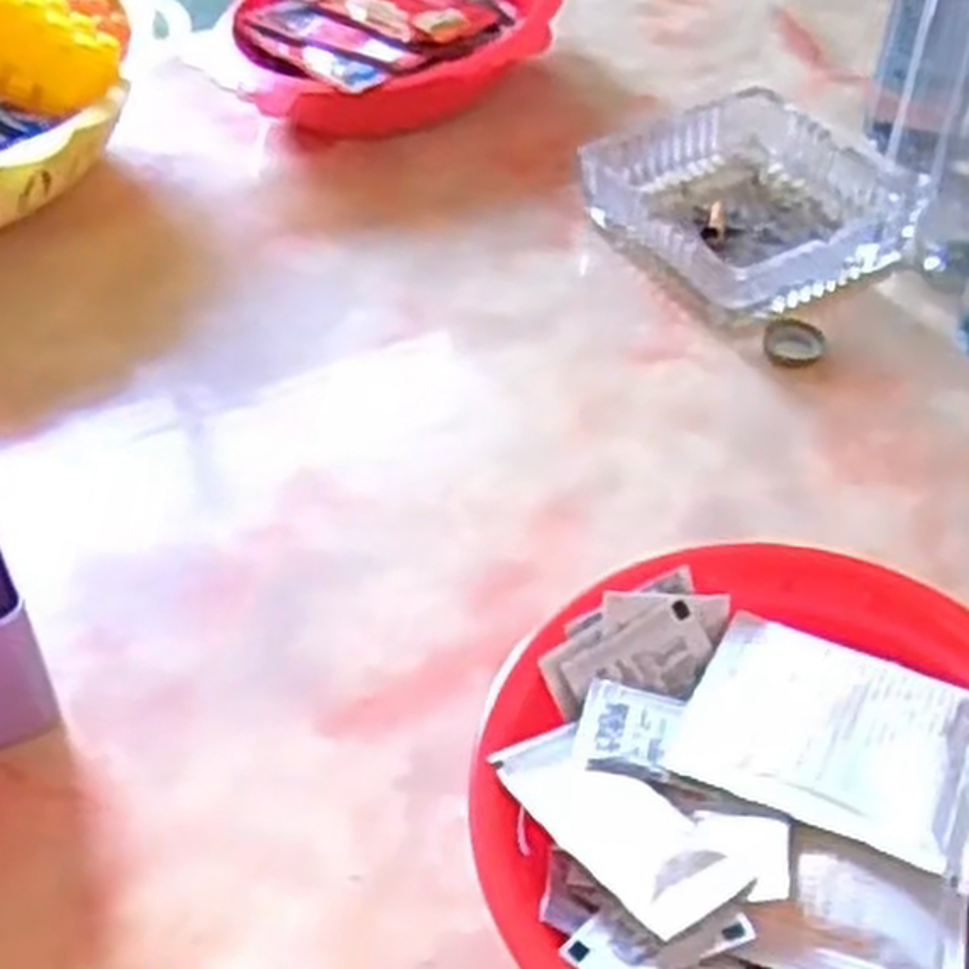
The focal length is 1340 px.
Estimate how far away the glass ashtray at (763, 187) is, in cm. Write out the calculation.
Edges: (582, 197), (920, 197)
True size ~ 16.4 cm
Apparent size = 920 - 582 = 338 px
Depth = focal length * true size / apparent size = 1340 * 16.4 / 338 = 65.0 cm
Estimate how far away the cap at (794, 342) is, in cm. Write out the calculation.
Edges: (762, 342), (825, 342)
True size ~ 2.9 cm
Apparent size = 825 - 762 = 63 px
Depth = focal length * true size / apparent size = 1340 * 2.9 / 63 = 61.7 cm
